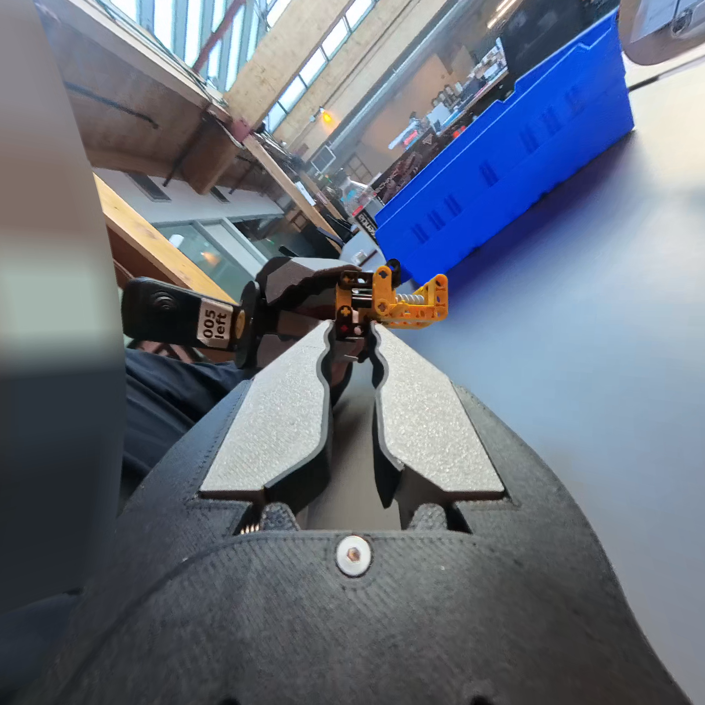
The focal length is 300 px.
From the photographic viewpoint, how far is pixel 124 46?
101.74 inches

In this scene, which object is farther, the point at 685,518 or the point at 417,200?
the point at 417,200

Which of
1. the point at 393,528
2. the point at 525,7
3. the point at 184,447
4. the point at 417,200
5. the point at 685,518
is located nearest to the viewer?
the point at 184,447

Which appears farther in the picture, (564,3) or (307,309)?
(564,3)

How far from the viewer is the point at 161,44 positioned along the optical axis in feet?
11.682

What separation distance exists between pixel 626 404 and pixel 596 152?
13.13 inches

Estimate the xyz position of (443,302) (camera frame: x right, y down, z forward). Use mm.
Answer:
(46, -25, 149)

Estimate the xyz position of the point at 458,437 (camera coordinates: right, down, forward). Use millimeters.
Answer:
(28, 22, 77)

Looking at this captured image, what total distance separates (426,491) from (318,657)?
3.4 centimetres

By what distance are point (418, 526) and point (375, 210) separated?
25.20 inches

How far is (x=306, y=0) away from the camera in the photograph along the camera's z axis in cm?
384.5

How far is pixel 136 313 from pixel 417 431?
21.6 cm

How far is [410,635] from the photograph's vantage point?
0.136 feet

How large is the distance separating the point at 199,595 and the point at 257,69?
589.5 cm

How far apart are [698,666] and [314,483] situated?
0.373 ft

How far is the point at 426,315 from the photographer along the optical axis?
0.147 m

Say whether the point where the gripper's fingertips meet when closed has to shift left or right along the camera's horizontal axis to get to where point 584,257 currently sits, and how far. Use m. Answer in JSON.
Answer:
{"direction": "right", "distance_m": 0.175}

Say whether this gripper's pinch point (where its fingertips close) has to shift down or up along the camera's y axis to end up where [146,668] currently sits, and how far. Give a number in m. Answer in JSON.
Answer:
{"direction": "down", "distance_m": 0.055}

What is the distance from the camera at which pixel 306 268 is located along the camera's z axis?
17.3 cm

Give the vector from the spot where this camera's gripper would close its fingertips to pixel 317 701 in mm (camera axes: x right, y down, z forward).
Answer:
(-4, 57, -116)

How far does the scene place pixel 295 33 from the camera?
3.986 m

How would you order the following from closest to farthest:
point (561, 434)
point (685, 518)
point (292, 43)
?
1. point (685, 518)
2. point (561, 434)
3. point (292, 43)

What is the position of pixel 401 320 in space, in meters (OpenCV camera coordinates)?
(0.025, -0.016, 0.150)

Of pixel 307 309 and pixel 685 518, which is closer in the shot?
pixel 685 518

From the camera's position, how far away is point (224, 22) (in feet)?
12.229

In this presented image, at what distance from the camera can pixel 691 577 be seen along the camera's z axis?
89 mm

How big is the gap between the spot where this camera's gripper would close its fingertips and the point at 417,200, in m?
0.259
